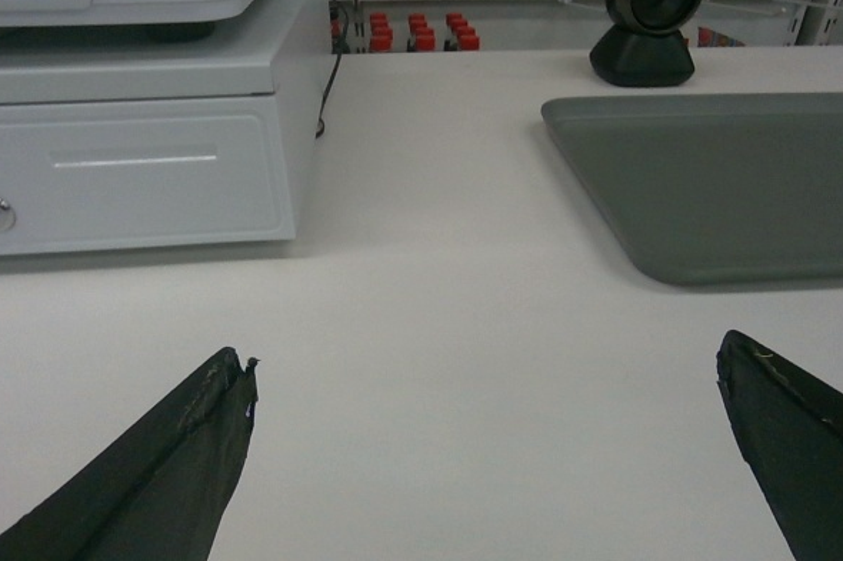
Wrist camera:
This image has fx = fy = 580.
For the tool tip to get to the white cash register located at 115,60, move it 15 cm to the left, 0 cm up and 20 cm forward.
